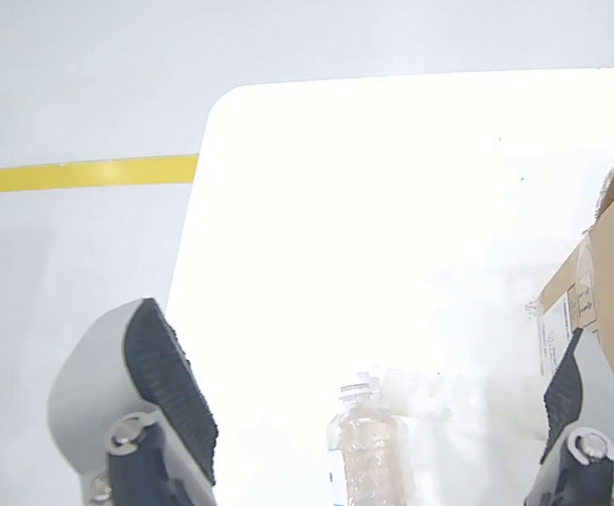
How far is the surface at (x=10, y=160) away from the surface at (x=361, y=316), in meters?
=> 1.739 m
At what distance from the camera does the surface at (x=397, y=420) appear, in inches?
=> 14.2 in
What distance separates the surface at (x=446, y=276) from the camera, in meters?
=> 0.397 m
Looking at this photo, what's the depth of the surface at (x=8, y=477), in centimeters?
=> 118.6 cm
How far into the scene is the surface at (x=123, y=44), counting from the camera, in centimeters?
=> 168.9 cm
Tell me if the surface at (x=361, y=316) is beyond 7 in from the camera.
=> yes
